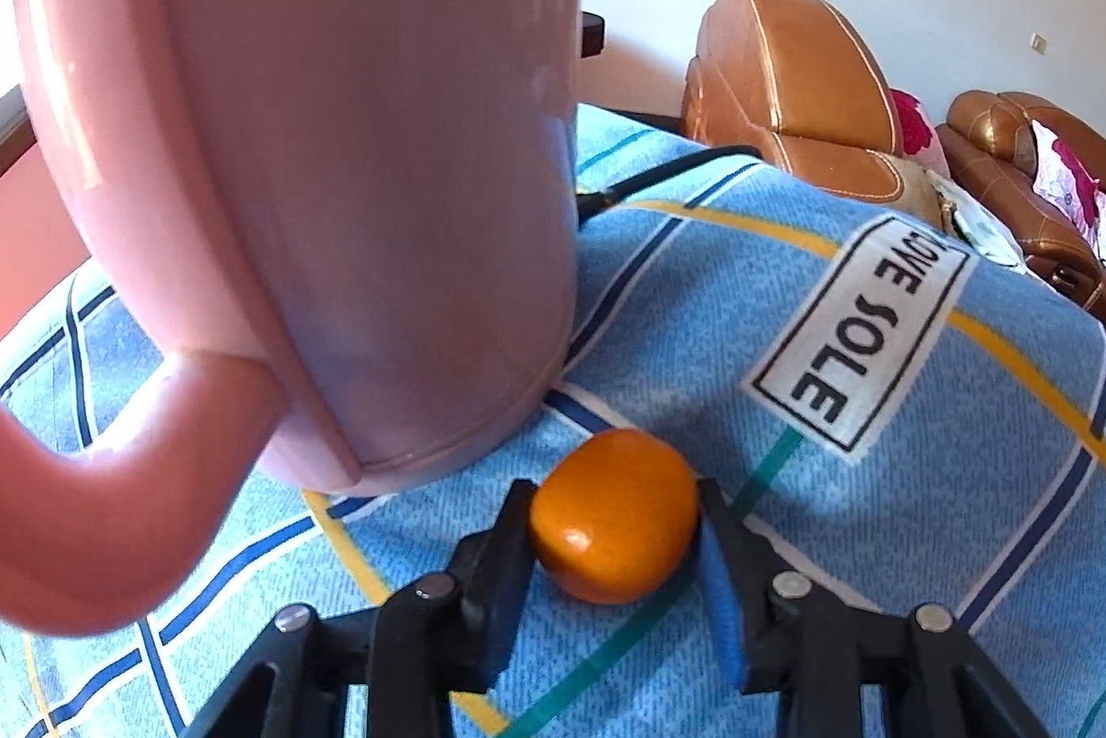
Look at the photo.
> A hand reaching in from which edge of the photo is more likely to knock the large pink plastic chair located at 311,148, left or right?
left
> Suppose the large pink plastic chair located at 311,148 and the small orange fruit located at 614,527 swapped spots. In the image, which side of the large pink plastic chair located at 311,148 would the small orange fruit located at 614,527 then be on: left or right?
left
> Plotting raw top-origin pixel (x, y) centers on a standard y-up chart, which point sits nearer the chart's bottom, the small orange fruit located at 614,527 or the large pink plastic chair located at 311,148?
the large pink plastic chair
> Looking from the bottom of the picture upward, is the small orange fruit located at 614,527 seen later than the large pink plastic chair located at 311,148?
no
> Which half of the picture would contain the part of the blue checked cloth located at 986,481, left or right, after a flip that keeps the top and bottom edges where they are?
left
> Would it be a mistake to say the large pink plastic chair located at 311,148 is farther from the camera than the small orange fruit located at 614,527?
yes
